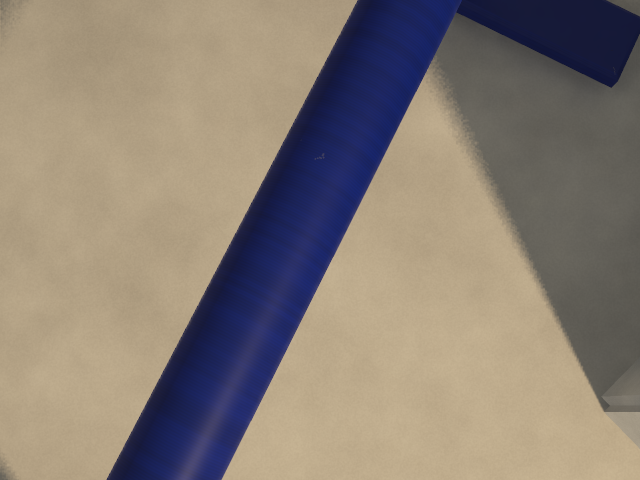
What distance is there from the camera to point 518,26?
398 millimetres

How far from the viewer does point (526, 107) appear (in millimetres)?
404

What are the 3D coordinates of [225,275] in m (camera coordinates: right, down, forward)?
(-0.020, 0.007, 0.205)

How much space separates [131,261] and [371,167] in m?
0.194

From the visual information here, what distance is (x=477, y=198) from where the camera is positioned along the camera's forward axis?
0.397 metres

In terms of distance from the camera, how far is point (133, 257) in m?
0.386

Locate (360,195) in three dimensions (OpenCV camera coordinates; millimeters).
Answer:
(9, -10, 214)

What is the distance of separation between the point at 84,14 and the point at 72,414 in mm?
162

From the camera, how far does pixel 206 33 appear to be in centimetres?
40.3

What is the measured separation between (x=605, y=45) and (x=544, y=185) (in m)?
0.062

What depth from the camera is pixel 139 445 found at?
19.7 cm

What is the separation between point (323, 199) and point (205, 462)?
5.9 cm

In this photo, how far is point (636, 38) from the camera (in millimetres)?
401

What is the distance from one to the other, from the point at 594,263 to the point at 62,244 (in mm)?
212

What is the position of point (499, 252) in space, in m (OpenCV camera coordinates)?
(0.072, 0.005, 0.393)

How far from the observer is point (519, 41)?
1.331 feet

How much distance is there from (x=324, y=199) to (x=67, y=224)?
207 mm

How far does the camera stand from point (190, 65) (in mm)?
400
